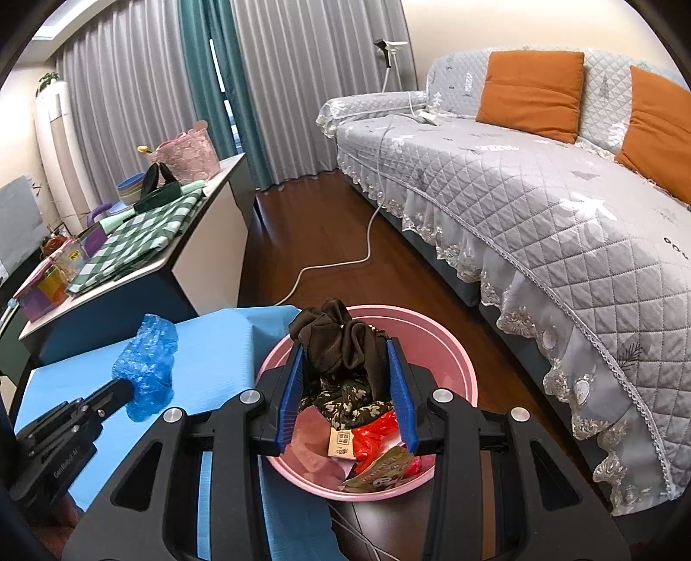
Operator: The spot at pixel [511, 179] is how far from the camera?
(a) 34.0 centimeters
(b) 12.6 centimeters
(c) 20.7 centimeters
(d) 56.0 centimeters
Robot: a
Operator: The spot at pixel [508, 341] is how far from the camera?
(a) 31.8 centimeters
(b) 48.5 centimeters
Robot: b
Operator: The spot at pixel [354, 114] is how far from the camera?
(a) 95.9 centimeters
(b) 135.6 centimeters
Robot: b
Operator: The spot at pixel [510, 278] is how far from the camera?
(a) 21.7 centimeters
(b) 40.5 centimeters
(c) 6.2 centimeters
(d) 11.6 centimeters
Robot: b
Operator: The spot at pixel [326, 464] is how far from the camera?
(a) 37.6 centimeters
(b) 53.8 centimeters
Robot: a
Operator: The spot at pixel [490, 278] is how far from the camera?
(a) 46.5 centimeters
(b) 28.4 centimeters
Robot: a
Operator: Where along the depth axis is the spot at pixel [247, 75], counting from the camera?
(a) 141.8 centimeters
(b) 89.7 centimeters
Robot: a
